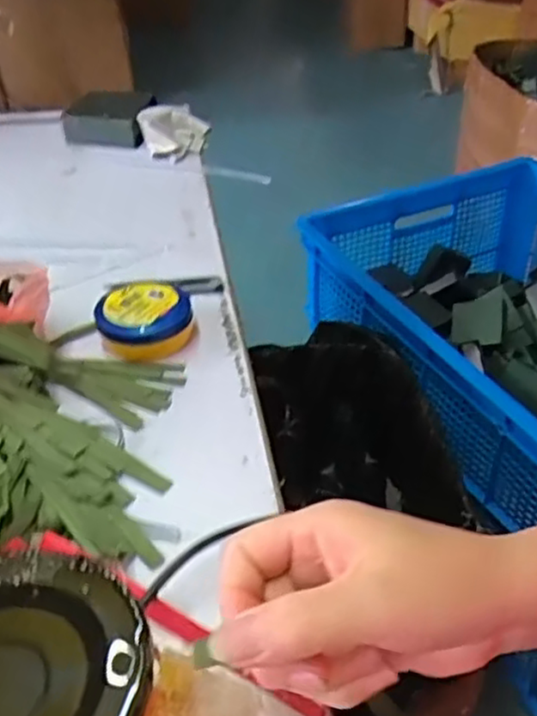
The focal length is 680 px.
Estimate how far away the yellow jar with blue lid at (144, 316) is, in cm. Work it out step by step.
Edge pixels: (94, 321), (195, 322)
True size ≈ 8.0 cm
Size in pixels = √((195 - 94)² + (322 - 321)²) = 101 px
Distance from the camera = focal length × true size / size in pixels = 680 × 8.0 / 101 = 53.9 cm
